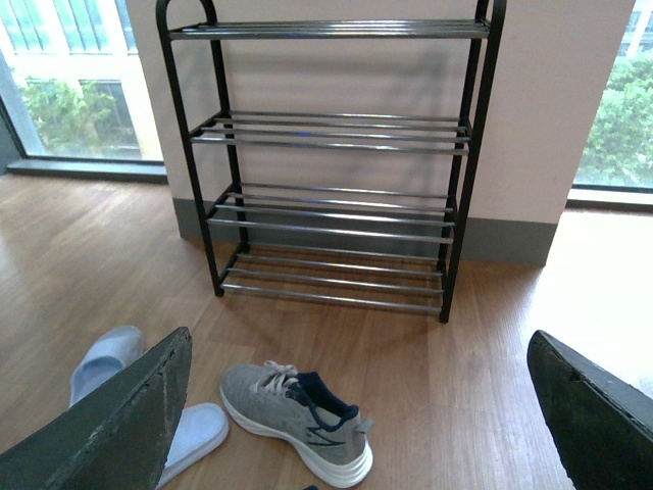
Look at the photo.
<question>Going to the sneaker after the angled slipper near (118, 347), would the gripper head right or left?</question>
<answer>Right.</answer>
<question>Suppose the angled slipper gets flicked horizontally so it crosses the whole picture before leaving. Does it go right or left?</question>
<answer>Right.</answer>
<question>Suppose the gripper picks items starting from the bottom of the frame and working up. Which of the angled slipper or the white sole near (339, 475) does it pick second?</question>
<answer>The angled slipper.</answer>
